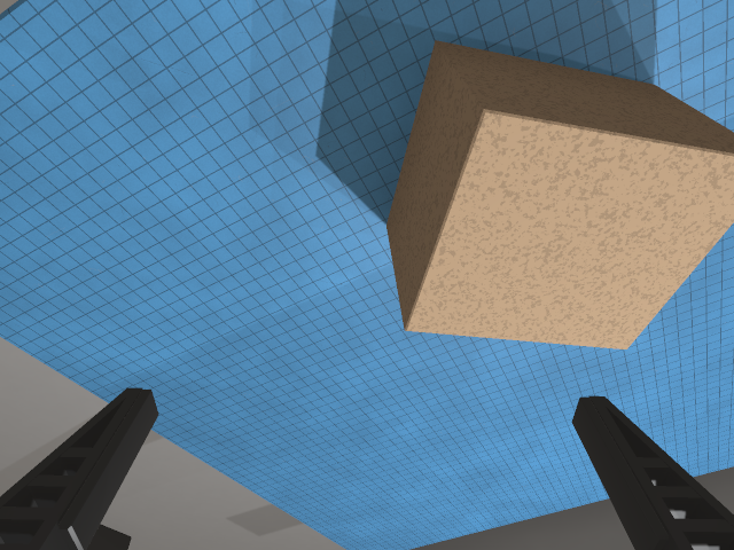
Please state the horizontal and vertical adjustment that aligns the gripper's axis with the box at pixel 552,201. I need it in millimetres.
right: 72 and up: 23
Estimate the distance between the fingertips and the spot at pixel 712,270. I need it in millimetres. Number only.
342
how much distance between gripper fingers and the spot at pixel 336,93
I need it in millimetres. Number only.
177
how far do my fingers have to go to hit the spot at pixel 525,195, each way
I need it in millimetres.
right: 61, up: 25 and forward: 85
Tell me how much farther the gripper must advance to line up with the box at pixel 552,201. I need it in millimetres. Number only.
86
